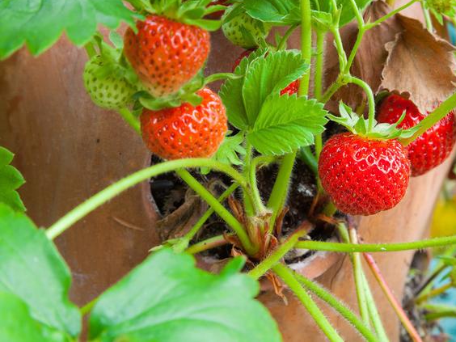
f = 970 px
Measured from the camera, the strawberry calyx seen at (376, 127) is 36 cm away.
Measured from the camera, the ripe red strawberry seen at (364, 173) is 35 cm away.
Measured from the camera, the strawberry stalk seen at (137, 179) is 30 cm away.
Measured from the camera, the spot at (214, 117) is 32 cm away.
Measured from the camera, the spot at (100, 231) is 40 cm away.
